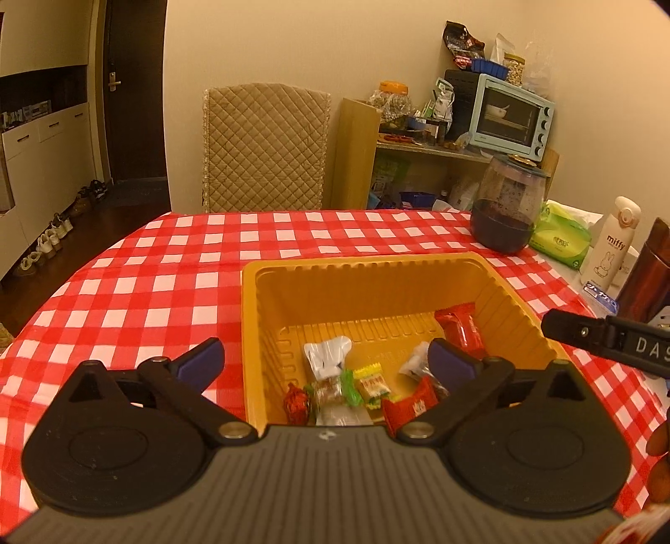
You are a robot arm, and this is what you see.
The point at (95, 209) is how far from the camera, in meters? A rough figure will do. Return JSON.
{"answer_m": 2.08}
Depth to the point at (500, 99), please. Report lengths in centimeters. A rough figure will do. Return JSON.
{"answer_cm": 97}
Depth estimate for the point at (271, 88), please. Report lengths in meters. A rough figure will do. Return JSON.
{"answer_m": 0.91}
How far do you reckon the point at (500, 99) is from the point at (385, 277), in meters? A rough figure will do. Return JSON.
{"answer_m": 1.11}
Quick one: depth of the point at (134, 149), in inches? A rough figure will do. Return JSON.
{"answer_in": 94}
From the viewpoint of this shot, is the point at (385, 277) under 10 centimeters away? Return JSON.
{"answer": false}
